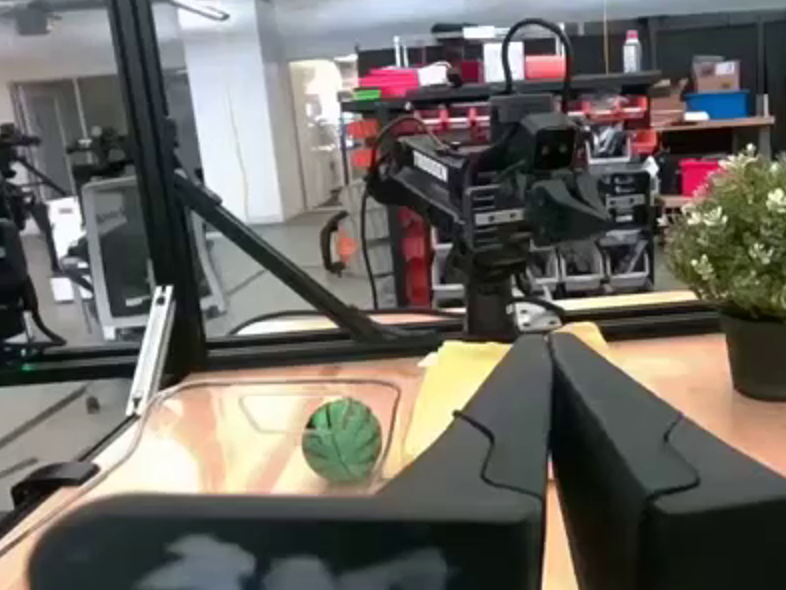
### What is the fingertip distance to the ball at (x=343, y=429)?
Around 403 mm, I'd say.

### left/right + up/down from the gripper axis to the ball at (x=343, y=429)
It's 113 mm to the left and 237 mm down.

